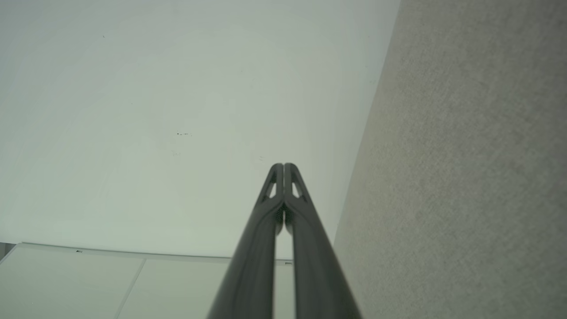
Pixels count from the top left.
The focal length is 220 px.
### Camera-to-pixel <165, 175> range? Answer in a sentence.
The camera depth at pixel <165, 175> is 698 mm.

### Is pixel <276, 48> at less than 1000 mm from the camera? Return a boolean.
True

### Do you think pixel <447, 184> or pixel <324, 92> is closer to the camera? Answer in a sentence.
Between pixel <447, 184> and pixel <324, 92>, the lens is nearest to pixel <447, 184>.

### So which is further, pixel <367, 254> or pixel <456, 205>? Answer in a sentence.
Of pixel <367, 254> and pixel <456, 205>, the more remote from the camera is pixel <367, 254>.

